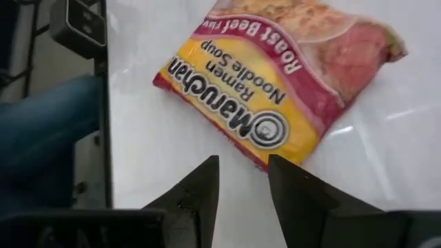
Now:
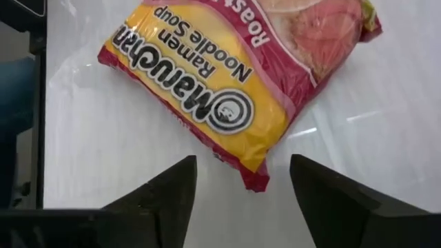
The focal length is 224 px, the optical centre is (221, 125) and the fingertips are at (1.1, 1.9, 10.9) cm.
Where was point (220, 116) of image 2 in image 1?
[259, 133]
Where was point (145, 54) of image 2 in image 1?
[195, 81]
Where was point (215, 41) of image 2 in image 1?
[253, 69]
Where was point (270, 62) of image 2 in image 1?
[301, 86]
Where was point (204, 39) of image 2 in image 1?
[244, 68]
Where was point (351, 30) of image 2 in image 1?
[376, 56]
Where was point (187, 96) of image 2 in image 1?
[231, 117]
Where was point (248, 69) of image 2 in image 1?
[282, 93]
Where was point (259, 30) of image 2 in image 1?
[292, 59]
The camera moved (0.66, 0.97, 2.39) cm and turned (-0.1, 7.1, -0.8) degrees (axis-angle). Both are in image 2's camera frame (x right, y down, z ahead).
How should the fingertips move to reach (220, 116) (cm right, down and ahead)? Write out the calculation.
Same point in image 1: (259, 133)
Lens distortion: small
Corrected for the turn = (259, 133) rotated by (0.1, -7.1, 0.8) degrees = (231, 133)
Parallax in y = 133 - 116 = 17 px
Pixels from centre = 133 - 125 = 8 px
Depth = (focal length × move down - pixels from centre × move ahead) / parallax = (224 × 0.97 - 8 × 2.39) / 17 = (217.28 - 19.12) / 17 = 198.16 / 17 = 11.7 cm
Right of the camera = (x - centre x) × depth / focal length = (220 - 221) × 11.7 / 224 = -0.1 cm
Down from the camera = (y - centre y) × depth / focal length = (116 - 125) × 11.7 / 224 = -0.5 cm
From the fingertips = (right, down, depth) - fingertips = (-0.1, -0.5, 11.7) - (1.1, 1.9, 10.9) = (-1.2, -2.4, 0.8) cm
Would the fingertips close on that exact spot? no
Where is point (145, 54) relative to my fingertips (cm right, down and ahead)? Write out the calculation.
Same point in image 1: (195, 81)
Lens distortion: small
Corrected for the turn = (195, 81) rotated by (0.1, -7.1, 0.8) degrees = (167, 79)
Parallax in y = 79 - 54 = 25 px
Pixels from centre = 79 - 125 = -46 px
Depth = (focal length × move down - pixels from centre × move ahead) / parallax = (224 × 0.97 - (-46) × 2.39) / 25 = (217.28 - (-109.94)) / 25 = 327.22 / 25 = 13.1 cm
Right of the camera = (x - centre x) × depth / focal length = (145 - 221) × 13.1 / 224 = -4.4 cm
Down from the camera = (y - centre y) × depth / focal length = (54 - 125) × 13.1 / 224 = -4.2 cm
From the fingertips = (right, down, depth) - fingertips = (-4.4, -4.2, 13.1) - (1.1, 1.9, 10.9) = (-5.5, -6.1, 2.2) cm
Would the fingertips close on that exact spot? no
